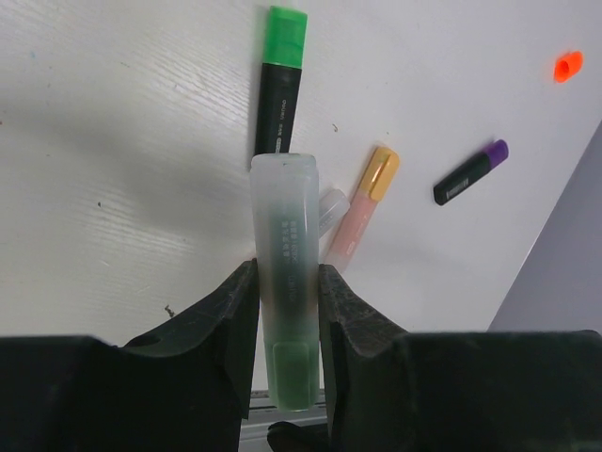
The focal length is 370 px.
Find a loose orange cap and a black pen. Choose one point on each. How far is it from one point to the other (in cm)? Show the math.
Loose orange cap: at (567, 66), depth: about 42.1 cm
Black pen: at (279, 104), depth: about 23.5 cm
Gap in the image plane: about 33.8 cm
Depth gap = 42.1 - 23.5 = 18.6 cm
Distance = sqrt(gap in the image plane^2 + depth gap^2) = sqrt(33.8^2 + 18.6^2) = 38.6 cm
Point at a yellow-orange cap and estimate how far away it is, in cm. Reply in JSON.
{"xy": [380, 174], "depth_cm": 30.6}
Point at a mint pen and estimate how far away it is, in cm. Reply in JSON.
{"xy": [285, 207], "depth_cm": 12.6}
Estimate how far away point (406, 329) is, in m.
0.451
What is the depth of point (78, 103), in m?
0.187
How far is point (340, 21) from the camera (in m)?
0.252
